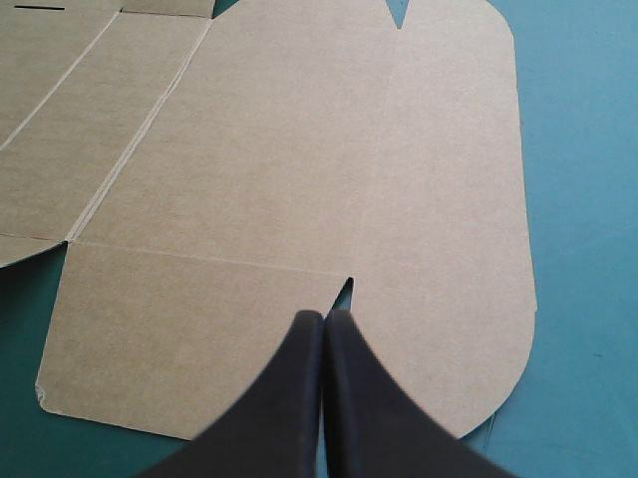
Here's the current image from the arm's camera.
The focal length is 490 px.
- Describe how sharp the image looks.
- Mostly sharp and clear
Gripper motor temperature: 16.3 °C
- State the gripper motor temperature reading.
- 16.3 °C
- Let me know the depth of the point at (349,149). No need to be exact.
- about 35 centimetres
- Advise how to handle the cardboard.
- Grip it gently by an edge, without bending it
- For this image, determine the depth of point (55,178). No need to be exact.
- about 35 centimetres
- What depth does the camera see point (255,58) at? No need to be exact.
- about 43 centimetres
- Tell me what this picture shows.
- A flat, unfolded piece of brown cardboard with creases and rounded corners lies on a teal surface, with dark gripper fingers at the bottom edge.
